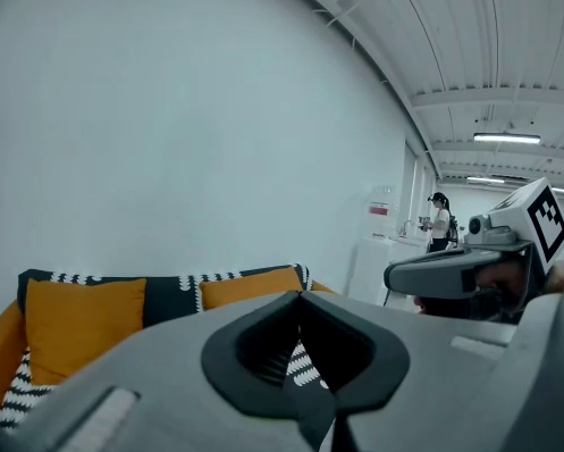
farther-by the spot at pixel column 360, row 64 vs the spot at pixel column 234, row 166: 0.5 meters
farther target (the spot at pixel column 321, row 223, the spot at pixel column 254, row 201): The spot at pixel column 321, row 223
the spot at pixel column 277, row 219 depth from viewpoint: 1.0 meters
range to the spot at pixel column 358, row 151: 1.4 meters
